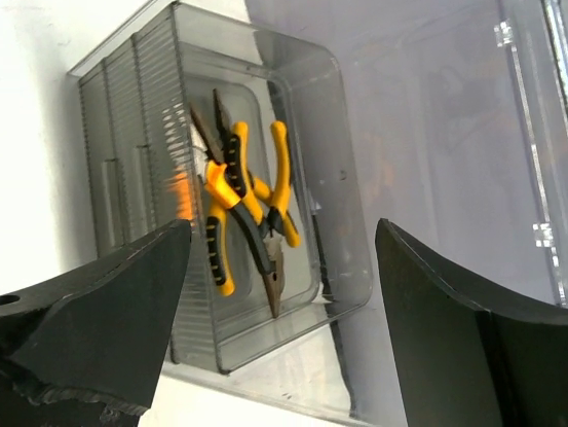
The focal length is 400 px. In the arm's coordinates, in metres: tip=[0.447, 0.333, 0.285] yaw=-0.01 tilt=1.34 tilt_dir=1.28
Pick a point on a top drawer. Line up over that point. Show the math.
Top drawer: at (299, 57)
Where the gripper would land: (33, 274)
Offset right in the image ≈ 0.143 m
Offset up in the image ≈ 0.210 m
Image right, in the arm's axes = (cos(yaw), sin(yaw)) = (cos(-0.01), sin(-0.01)) = (1.000, -0.010)
Image up, in the arm's axes = (-sin(yaw), cos(yaw)) = (0.010, 1.000)
Move = offset right × image right + offset up × image up = 0.143 × (1.000, -0.010) + 0.210 × (0.010, 1.000) = (0.145, 0.209) m
Goal = tip + move = (0.447, 0.333) + (0.145, 0.209) = (0.592, 0.542) m
Length of the move = √(0.145² + 0.209²) = 0.254 m
Lined up before moving (within 0.02 m)? 0.254 ≥ 0.02, so no
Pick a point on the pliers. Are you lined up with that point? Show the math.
Pliers: at (239, 205)
Where the gripper would land: (33, 274)
Offset right in the image ≈ 0.086 m
Offset up in the image ≈ 0.051 m
Image right, in the arm's axes = (cos(yaw), sin(yaw)) = (cos(-0.01), sin(-0.01)) = (1.000, -0.010)
Image up, in the arm's axes = (-sin(yaw), cos(yaw)) = (0.010, 1.000)
Move = offset right × image right + offset up × image up = 0.086 × (1.000, -0.010) + 0.051 × (0.010, 1.000) = (0.087, 0.050) m
Goal = tip + move = (0.447, 0.333) + (0.087, 0.050) = (0.534, 0.383) m
Length of the move = √(0.087² + 0.050²) = 0.100 m
Lined up (within 0.02 m)? 0.100 ≥ 0.02, so no
